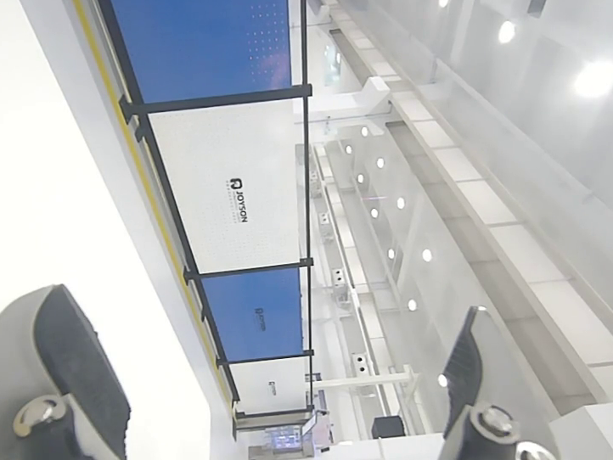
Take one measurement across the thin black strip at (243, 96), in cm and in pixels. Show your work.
Real size ≈ 101.1 cm
Edge pixels: (126, 113), (311, 87)
Size in the image = sqrt((311 - 126)^2 + (113 - 87)^2) = 187 px
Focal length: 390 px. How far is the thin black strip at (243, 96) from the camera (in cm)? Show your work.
Distance from the camera = focal length * real size / size in the image = 390 * 101.1 / 187 = 210.9 cm
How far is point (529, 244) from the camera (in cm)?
341.4
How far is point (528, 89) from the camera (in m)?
3.297
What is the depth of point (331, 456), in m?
3.884
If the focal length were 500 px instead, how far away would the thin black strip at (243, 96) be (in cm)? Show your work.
Distance from the camera = focal length * real size / size in the image = 500 * 101.1 / 187 = 270.3 cm
